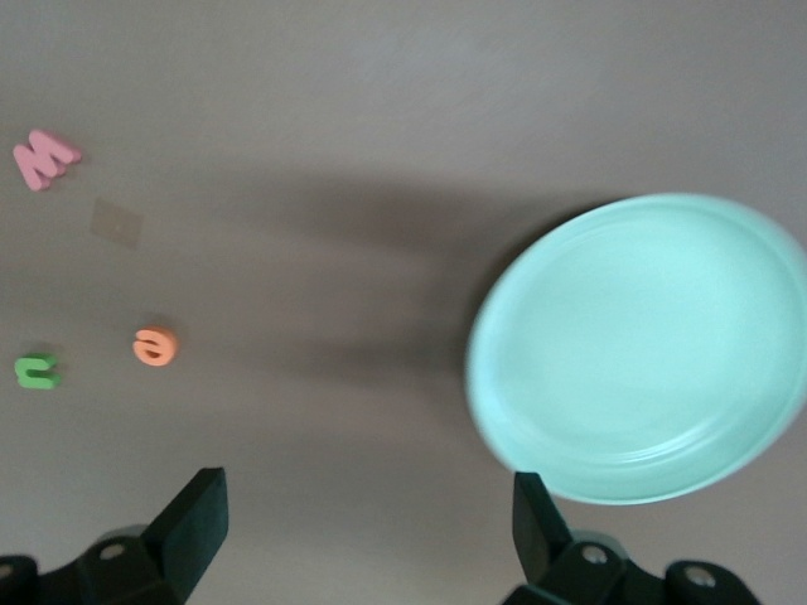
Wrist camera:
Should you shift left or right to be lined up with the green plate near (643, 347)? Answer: For the green plate near (643, 347), it's right.
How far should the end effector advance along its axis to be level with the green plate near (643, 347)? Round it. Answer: The green plate near (643, 347) is 14 centimeters ahead.
